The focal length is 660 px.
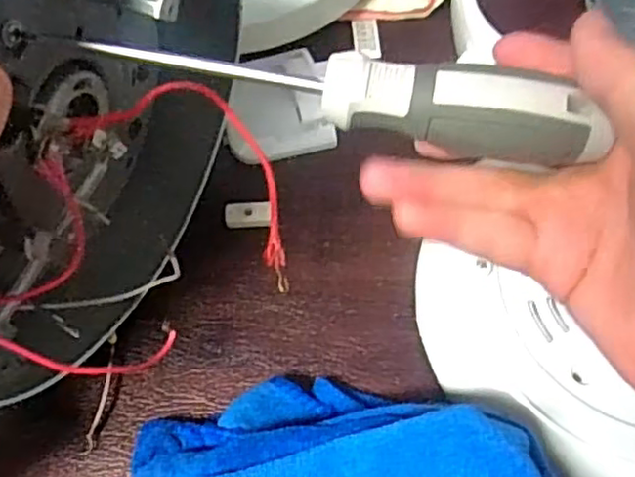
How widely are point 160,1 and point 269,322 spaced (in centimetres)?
16.7

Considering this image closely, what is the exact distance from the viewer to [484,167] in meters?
0.210

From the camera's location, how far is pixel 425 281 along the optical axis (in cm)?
32.9

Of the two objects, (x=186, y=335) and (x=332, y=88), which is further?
(x=186, y=335)

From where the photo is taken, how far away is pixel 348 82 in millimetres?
196

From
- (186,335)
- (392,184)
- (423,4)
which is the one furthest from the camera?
(423,4)

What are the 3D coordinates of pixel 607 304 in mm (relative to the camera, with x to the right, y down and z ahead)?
(85, 19, 196)

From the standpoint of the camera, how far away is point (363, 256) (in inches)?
13.76

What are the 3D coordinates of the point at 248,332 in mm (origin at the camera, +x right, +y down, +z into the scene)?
(-34, 47, 330)

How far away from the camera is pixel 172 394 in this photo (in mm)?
316

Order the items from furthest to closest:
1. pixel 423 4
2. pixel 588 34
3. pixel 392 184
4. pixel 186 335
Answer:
pixel 423 4, pixel 186 335, pixel 392 184, pixel 588 34

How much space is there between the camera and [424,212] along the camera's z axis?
0.673ft

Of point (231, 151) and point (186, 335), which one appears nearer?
point (186, 335)

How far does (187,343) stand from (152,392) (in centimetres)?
2.8

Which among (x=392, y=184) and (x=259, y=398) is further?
(x=259, y=398)

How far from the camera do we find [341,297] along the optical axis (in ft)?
1.112

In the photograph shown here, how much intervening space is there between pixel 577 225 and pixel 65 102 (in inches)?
7.29

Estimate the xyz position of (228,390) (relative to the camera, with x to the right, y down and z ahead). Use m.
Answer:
(-0.043, 0.072, 0.316)

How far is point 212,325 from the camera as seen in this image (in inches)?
13.06

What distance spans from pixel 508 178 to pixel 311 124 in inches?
7.29

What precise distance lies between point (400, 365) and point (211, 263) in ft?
0.360

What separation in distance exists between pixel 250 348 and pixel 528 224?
0.165 meters

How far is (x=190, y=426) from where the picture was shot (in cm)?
29.3
